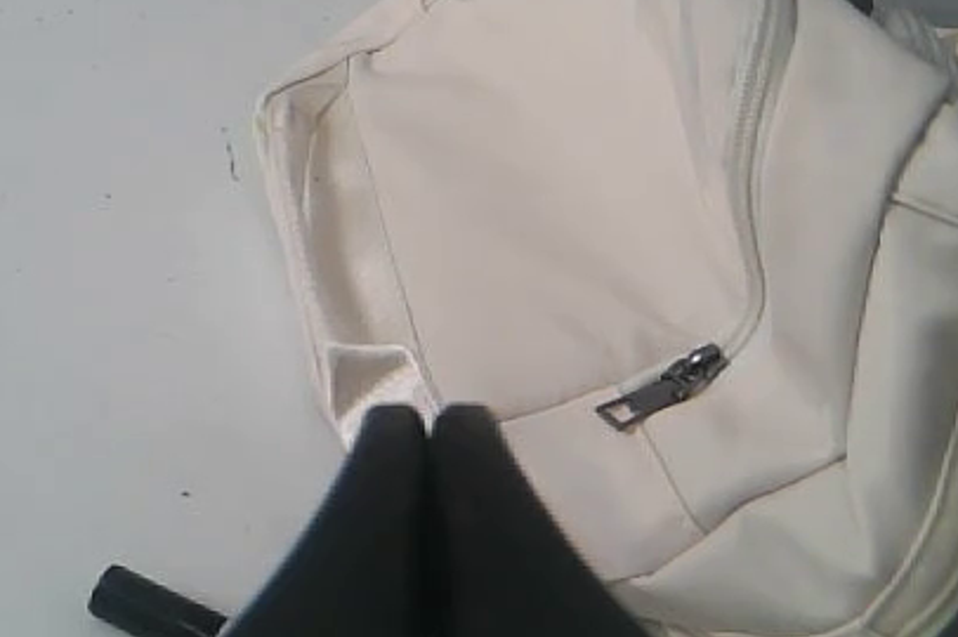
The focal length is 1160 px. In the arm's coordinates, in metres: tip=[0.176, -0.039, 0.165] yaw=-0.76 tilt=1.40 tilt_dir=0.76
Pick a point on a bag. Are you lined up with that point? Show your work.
Bag: at (794, 277)
Going straight down, the gripper lands: below the image
Gap right in the image ≈ 0.101 m
Gap up in the image ≈ 0.130 m
Image right, in the arm's axes = (cos(yaw), sin(yaw)) = (cos(-0.76), sin(-0.76)) = (0.725, -0.689)
Image up, in the arm's axes = (-sin(yaw), cos(yaw)) = (0.689, 0.725)
Move = gap right × image right + gap up × image up = 0.101 × (0.725, -0.689) + 0.130 × (0.689, 0.725) = (0.163, 0.025) m
New position = tip + move = (0.176, -0.039) + (0.163, 0.025) = (0.339, -0.014) m
Length of the move = √(0.163² + 0.025²) = 0.165 m
Lined up (within 0.02 m)? 0.165 ≥ 0.02, so no
